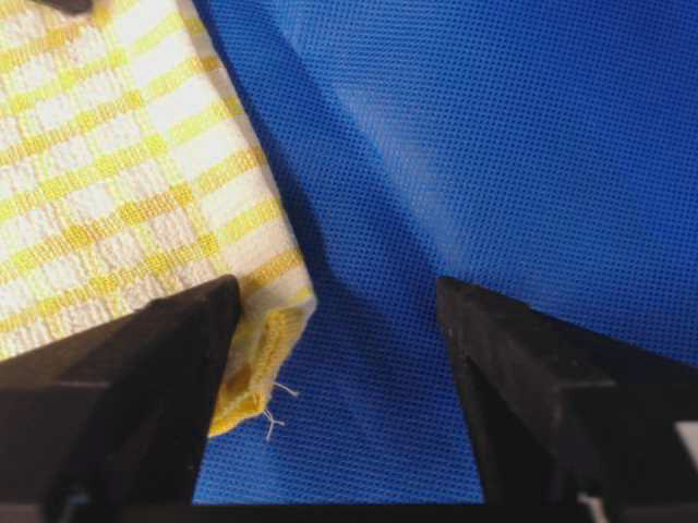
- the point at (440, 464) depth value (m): 0.173
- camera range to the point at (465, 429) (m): 0.171
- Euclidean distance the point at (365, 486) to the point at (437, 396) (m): 0.028
